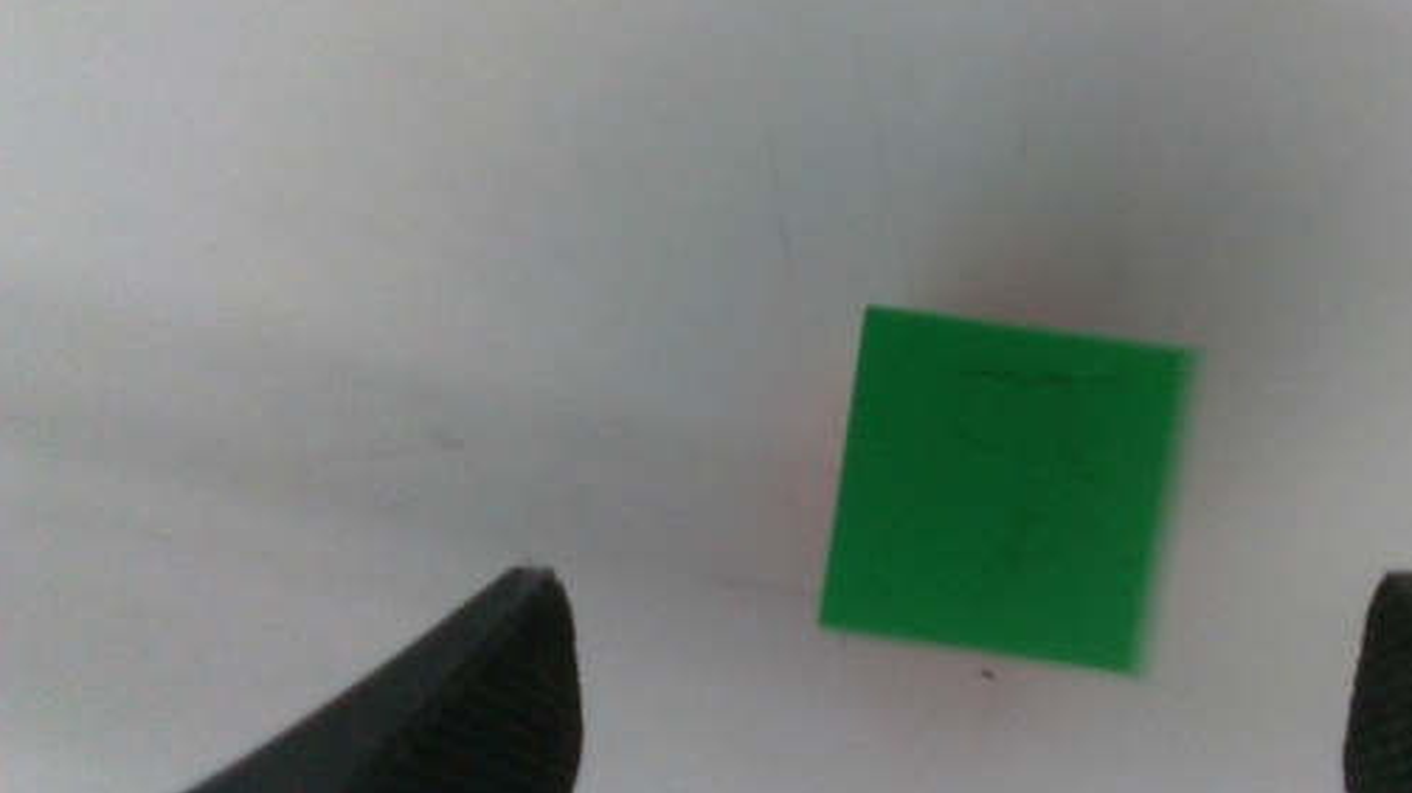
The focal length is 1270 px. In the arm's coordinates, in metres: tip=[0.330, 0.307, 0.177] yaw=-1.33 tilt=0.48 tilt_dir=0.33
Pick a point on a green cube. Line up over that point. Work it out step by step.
Green cube: at (1005, 485)
Spot straight below the gripper: (956, 608)
Gap right in the image ~ 0.008 m
Gap up in the image ~ 0.019 m
Image right, in the arm's axes = (cos(yaw), sin(yaw)) = (cos(-1.33), sin(-1.33)) = (0.238, -0.971)
Image up, in the arm's axes = (-sin(yaw), cos(yaw)) = (0.971, 0.238)
Move = gap right * image right + gap up * image up = 0.008 * (0.238, -0.971) + 0.019 * (0.971, 0.238) = (0.020, -0.003) m
Goal = tip + move = (0.330, 0.307) + (0.020, -0.003) = (0.350, 0.304) m
Distance to move = sqrt(0.020**2 + (-0.003)**2) = 0.02022 m
Already lined up (within 0.02 m)? 0.02022 >= 0.02, so no
